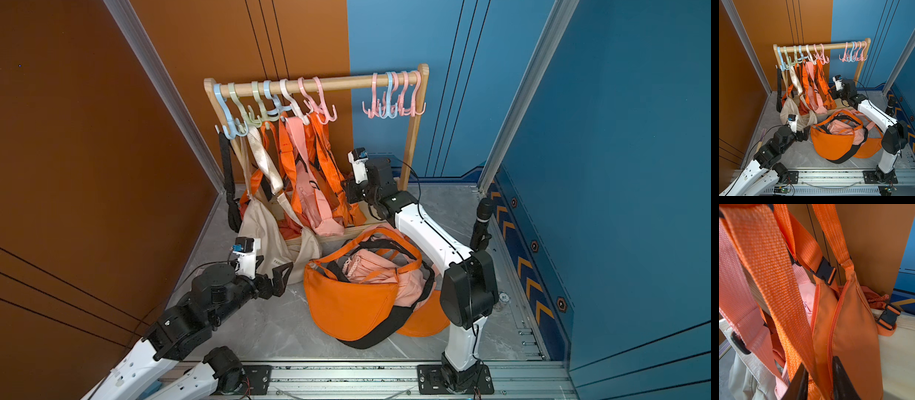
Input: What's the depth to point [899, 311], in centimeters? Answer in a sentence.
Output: The camera's distance to point [899, 311] comes out to 30.4 centimetres.
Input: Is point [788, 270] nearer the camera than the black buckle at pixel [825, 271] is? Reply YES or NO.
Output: YES.
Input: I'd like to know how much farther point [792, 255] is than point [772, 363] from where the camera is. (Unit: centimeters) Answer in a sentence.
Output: In this image, point [792, 255] is behind point [772, 363] by roughly 2.7 centimetres.
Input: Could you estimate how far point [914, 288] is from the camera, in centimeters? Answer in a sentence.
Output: In this image, the depth of point [914, 288] is roughly 31.7 centimetres.
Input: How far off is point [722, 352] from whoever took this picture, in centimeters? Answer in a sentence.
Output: The distance between the lens and point [722, 352] is 49.7 centimetres.
